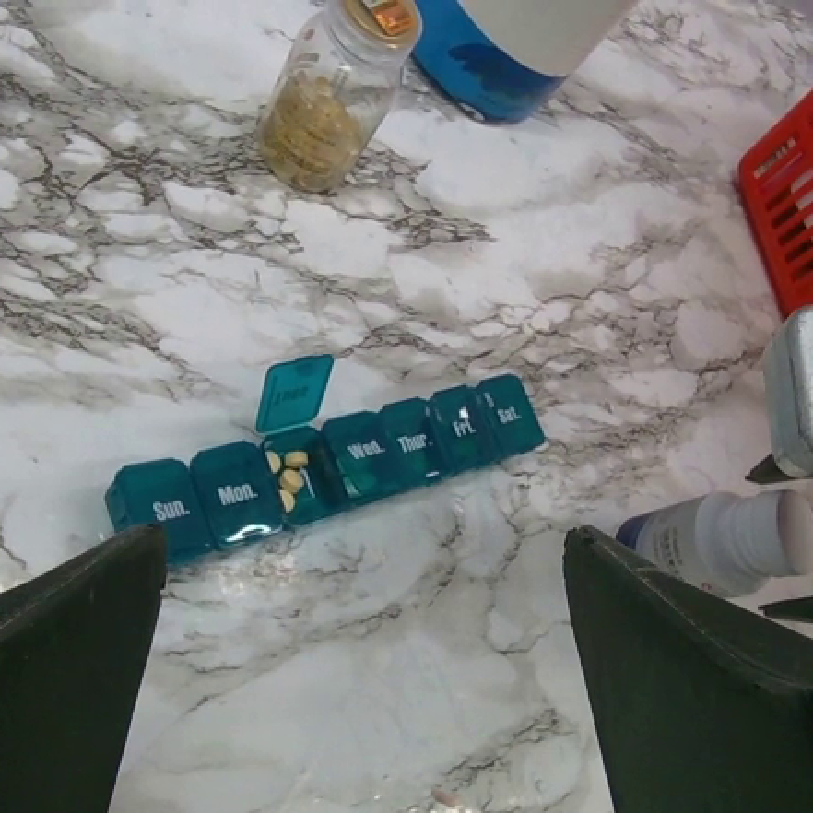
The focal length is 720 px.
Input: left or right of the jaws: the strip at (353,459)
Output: Left
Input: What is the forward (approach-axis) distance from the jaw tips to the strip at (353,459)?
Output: ~4.4 inches
